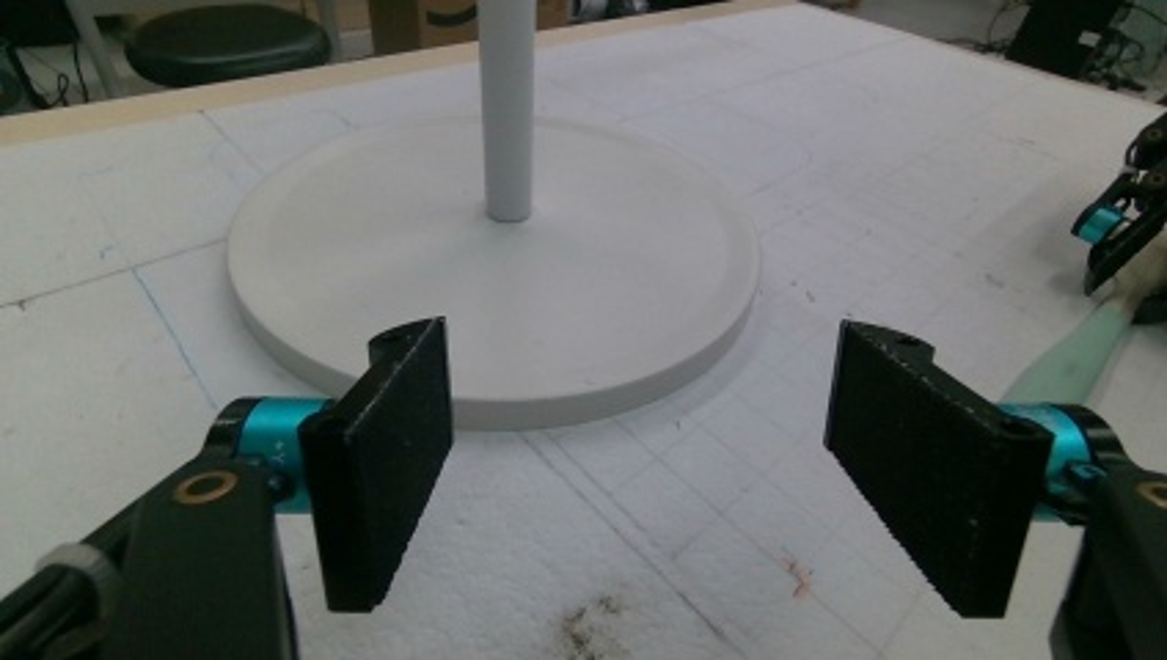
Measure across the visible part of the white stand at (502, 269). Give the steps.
True size ≈ 19.3 cm
Edges: (232, 269), (758, 269)
Apparent size = 758 − 232 = 526 px
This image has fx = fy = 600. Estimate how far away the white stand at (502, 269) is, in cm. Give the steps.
Depth = focal length × true size ÷ apparent size = 600 × 19.3 ÷ 526 = 22.0 cm
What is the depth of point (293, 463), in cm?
7.6
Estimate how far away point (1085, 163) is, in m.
0.382
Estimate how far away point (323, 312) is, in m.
0.194
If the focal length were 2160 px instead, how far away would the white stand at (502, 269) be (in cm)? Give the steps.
Depth = focal length × true size ÷ apparent size = 2160 × 19.3 ÷ 526 = 79.3 cm
